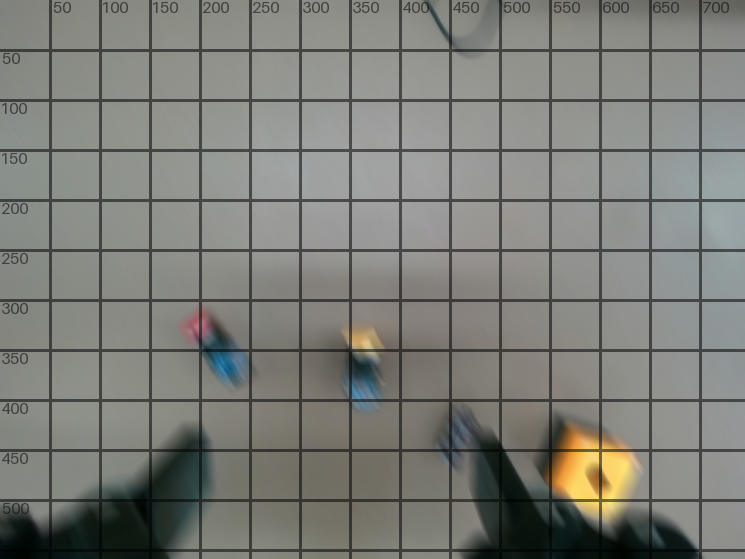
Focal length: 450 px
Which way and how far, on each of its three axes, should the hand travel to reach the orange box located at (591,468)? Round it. Right: 26 centimeters, then down: 19 centimeters, then forward: 31 centimeters
